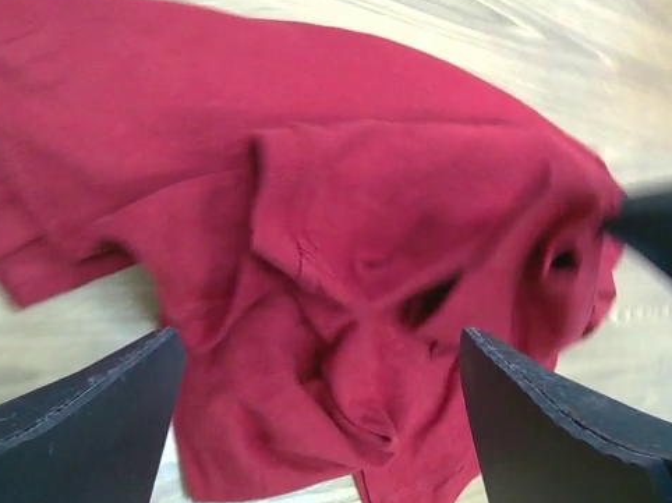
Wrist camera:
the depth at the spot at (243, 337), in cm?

Close to 24 cm.

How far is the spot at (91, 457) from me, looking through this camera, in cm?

Close to 10 cm.

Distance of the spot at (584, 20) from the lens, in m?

About 0.43 m.

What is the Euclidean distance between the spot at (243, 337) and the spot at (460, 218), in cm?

Looks like 14 cm.

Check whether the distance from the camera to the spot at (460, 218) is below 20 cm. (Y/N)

N.

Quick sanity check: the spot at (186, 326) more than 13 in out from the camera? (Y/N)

N.

